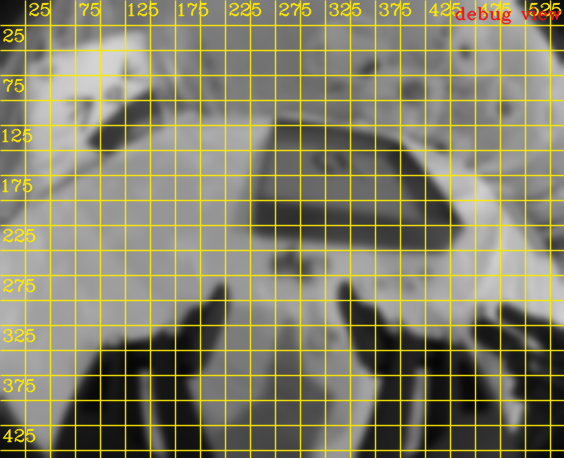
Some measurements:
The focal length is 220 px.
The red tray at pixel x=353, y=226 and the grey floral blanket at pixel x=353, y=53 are 39 cm apart.
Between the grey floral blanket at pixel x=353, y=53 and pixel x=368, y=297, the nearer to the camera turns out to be pixel x=368, y=297.
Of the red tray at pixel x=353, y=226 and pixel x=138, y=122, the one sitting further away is pixel x=138, y=122.
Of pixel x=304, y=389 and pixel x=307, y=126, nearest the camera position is pixel x=304, y=389.
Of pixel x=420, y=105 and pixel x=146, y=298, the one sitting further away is pixel x=420, y=105.
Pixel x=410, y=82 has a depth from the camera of 34 cm.
